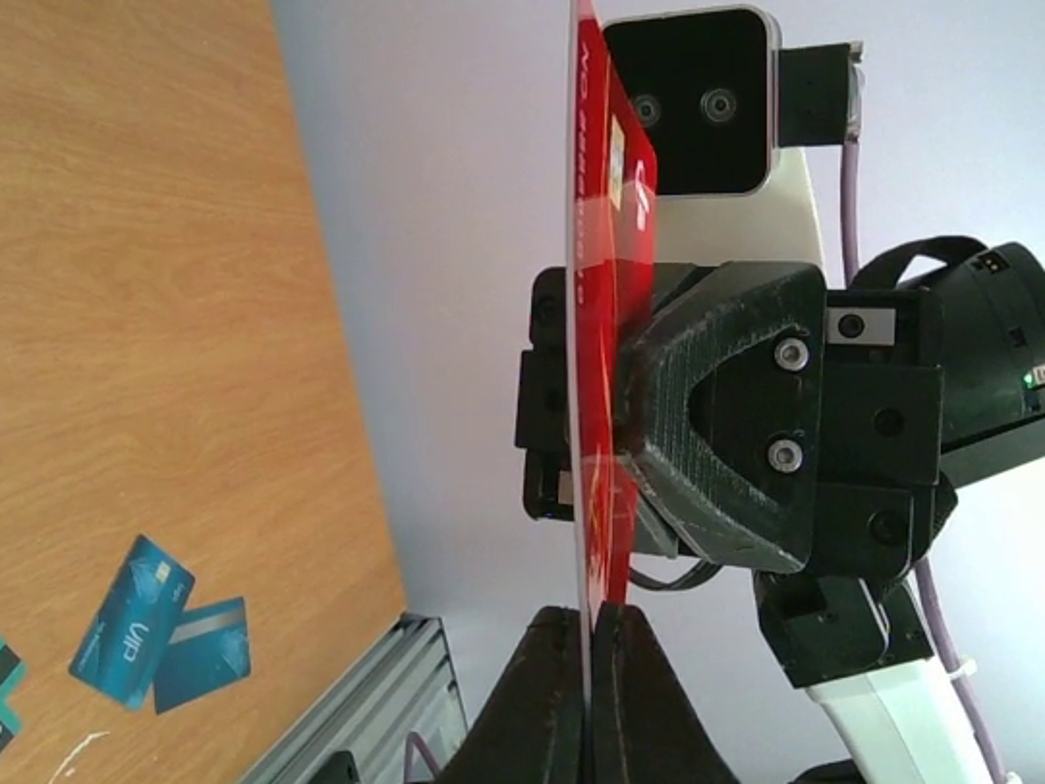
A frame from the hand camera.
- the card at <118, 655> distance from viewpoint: 41.9 cm.
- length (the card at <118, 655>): 8.1 cm.
